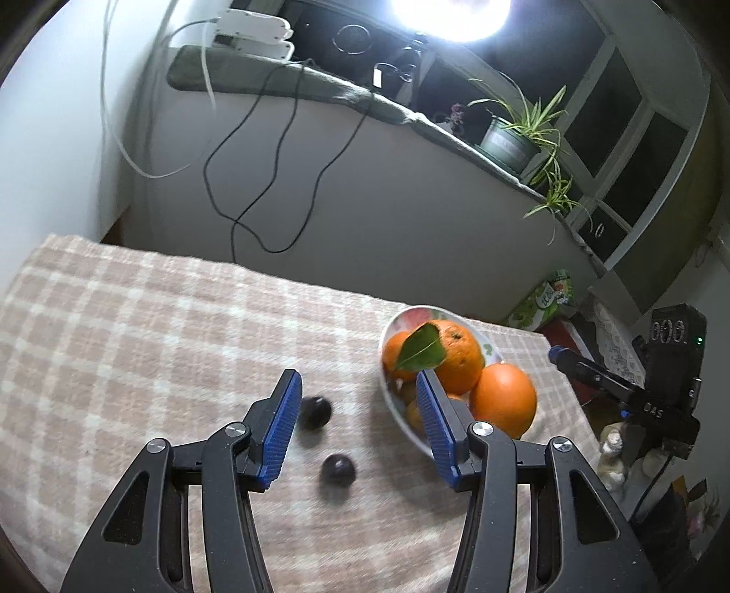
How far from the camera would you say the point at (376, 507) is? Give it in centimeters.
approx. 16.5cm

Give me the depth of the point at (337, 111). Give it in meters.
approx. 0.382m

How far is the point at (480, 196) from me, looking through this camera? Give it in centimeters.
approx. 56.7cm

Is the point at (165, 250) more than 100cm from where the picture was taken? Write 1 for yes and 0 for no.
0

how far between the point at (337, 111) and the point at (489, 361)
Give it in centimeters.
approx. 43.5cm

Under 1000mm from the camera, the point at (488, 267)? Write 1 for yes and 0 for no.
1

